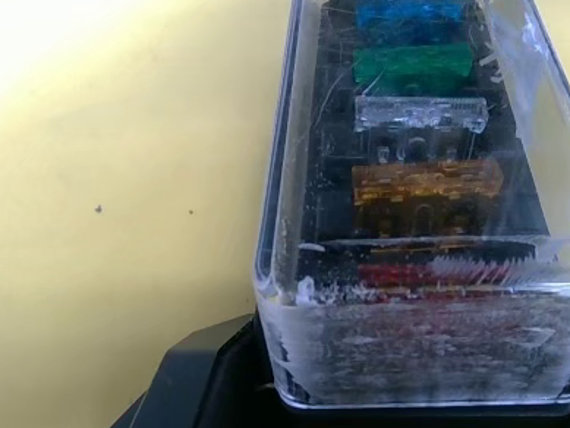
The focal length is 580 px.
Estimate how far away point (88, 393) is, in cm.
10.0
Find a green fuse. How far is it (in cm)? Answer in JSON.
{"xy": [441, 65], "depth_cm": 9.8}
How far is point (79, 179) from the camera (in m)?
0.136
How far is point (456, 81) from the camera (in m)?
0.096
